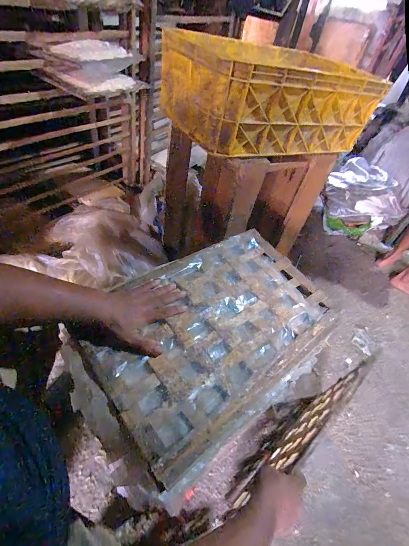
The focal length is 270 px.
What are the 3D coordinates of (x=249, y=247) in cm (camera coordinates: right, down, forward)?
(12.1, -6.9, 71.1)

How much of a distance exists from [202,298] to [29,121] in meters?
0.906

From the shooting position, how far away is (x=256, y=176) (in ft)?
2.427

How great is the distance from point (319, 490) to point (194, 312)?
2.342 feet

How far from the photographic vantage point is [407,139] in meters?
1.866

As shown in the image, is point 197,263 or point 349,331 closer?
point 197,263

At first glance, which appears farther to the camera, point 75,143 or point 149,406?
point 75,143

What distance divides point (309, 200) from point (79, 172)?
1077 mm

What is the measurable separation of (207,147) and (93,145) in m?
0.779

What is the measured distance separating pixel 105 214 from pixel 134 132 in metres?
0.538

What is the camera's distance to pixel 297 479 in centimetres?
48.4

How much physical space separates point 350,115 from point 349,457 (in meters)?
1.055

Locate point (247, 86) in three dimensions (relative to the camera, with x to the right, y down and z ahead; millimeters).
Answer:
(91, -395, 564)

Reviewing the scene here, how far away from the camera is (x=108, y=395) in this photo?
42.7cm

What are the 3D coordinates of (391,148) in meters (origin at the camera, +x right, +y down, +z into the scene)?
(1.391, -0.925, 1.980)

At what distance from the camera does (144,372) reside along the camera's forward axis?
461mm

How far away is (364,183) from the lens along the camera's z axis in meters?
1.706

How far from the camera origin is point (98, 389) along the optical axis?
0.430 metres

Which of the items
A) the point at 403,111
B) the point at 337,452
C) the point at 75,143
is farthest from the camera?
the point at 403,111

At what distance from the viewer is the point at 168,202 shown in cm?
121.9

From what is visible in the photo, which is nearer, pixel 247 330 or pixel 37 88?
pixel 247 330

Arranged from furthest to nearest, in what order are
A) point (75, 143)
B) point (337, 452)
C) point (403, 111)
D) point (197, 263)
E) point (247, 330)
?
1. point (403, 111)
2. point (75, 143)
3. point (337, 452)
4. point (197, 263)
5. point (247, 330)

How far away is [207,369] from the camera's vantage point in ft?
1.572
